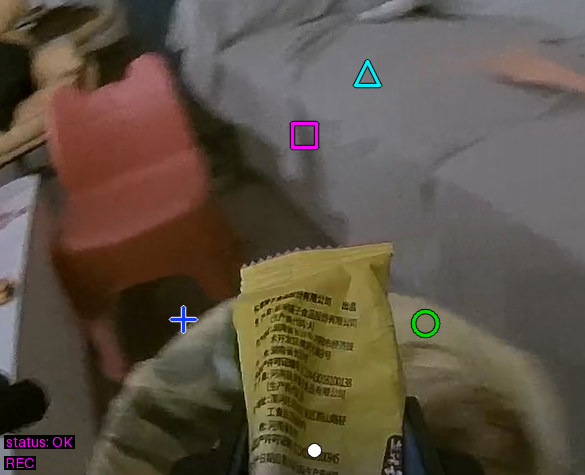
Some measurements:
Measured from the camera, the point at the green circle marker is 26.5cm away.
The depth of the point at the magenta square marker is 97.9cm.
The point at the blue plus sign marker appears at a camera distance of 113.1cm.
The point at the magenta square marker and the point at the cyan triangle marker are 17.3cm apart.
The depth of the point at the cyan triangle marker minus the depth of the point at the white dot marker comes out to 84.4cm.
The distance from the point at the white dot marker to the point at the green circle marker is 18.7cm.
